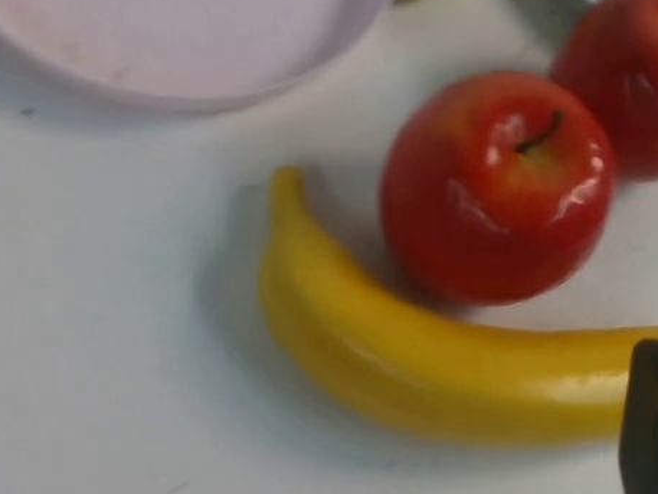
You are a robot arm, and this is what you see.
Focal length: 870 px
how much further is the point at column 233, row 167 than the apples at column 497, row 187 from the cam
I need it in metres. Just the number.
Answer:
0.064
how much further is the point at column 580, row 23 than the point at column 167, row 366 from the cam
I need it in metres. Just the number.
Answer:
0.051
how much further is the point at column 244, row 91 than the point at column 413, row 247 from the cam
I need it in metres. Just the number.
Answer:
0.057
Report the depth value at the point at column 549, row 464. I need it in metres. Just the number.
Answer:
0.300
